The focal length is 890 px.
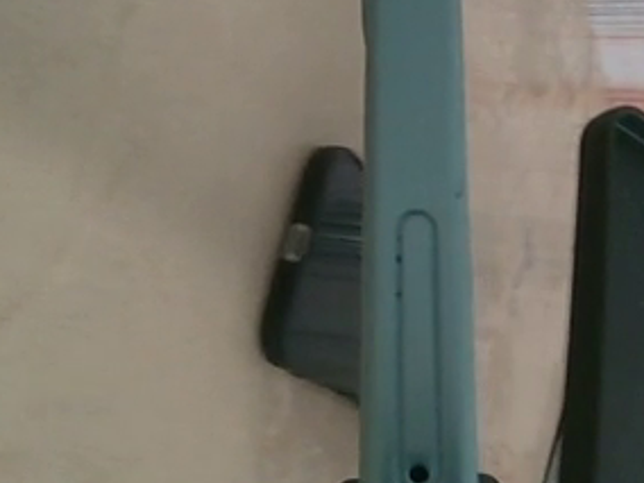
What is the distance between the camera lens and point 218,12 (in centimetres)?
23.6

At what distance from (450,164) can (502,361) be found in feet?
1.51

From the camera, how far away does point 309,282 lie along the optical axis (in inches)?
10.98

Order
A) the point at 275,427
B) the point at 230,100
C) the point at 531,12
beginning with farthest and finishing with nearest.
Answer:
the point at 531,12 → the point at 275,427 → the point at 230,100

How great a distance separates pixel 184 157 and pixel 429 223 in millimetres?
171

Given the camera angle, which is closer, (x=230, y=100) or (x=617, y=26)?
(x=230, y=100)

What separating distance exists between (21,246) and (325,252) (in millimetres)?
116

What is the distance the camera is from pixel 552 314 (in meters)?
0.61

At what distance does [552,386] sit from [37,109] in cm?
51.6

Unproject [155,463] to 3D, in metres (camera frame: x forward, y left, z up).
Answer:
(0.236, 0.043, -0.057)

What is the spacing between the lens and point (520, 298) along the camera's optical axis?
53.1 centimetres

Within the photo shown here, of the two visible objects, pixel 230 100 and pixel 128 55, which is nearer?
pixel 128 55

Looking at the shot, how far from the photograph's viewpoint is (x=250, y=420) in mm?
276

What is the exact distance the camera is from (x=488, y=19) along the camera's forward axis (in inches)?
16.61

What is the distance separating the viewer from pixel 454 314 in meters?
0.06

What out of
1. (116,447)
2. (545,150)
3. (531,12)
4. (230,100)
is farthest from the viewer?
(545,150)

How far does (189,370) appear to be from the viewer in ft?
0.80

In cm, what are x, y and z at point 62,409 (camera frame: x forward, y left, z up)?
(20.4, 5.7, -3.7)

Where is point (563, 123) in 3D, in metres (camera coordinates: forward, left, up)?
(0.580, -0.162, 0.079)

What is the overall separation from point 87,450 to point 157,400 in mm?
25

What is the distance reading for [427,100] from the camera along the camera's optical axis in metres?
0.07

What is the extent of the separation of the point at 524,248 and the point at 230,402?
30.7 cm

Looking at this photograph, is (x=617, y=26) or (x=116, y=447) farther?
(x=617, y=26)
